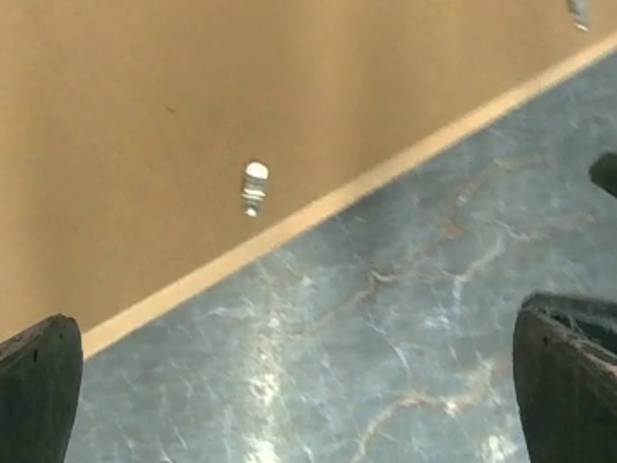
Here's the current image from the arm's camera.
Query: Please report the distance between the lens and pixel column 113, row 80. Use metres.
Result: Roughly 0.302 meters from the viewpoint.
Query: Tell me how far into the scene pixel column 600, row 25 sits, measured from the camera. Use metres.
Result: The camera is 0.380 meters from pixel column 600, row 25.
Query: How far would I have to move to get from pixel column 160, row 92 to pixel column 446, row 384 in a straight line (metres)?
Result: Around 0.203 meters, point to point.
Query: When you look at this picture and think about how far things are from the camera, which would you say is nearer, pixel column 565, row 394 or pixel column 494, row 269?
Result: Pixel column 565, row 394 is nearer.
